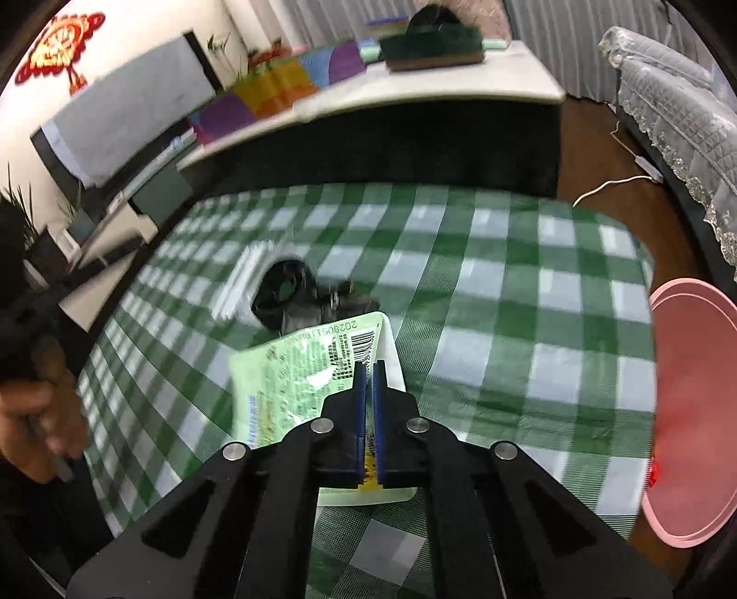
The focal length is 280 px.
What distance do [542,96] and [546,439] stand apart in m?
0.223

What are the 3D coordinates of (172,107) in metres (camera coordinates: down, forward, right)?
(-1.043, 0.961, -1.043)

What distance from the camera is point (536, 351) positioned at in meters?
0.140

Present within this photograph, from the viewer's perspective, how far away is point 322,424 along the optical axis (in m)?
0.080

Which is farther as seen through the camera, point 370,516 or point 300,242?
point 300,242

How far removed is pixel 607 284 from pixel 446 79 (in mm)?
226

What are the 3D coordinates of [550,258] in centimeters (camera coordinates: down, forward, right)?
(-3.2, 17.3, 13.2)

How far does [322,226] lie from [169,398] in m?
0.228

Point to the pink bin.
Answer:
(691,415)

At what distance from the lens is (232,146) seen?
1.026 ft

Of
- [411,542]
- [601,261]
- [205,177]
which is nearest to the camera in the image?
[411,542]

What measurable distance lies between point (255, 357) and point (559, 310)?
18.6 centimetres

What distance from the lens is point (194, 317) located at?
0.260 m

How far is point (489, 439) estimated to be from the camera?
12.3 centimetres

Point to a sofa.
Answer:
(682, 120)

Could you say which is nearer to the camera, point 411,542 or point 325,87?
point 411,542

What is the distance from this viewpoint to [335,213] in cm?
28.5

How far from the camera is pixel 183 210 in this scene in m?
1.156

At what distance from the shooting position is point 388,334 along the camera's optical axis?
13.5 centimetres
